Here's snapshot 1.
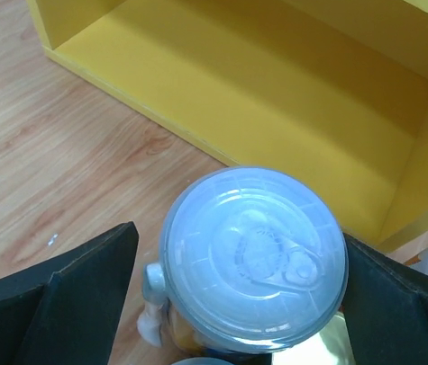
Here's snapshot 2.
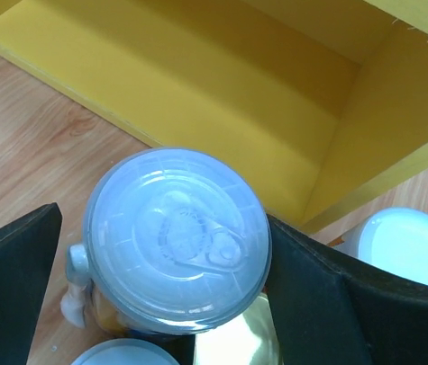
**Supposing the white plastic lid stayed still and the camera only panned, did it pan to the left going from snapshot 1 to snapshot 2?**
No

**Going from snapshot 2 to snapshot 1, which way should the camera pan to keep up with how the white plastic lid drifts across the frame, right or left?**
Right

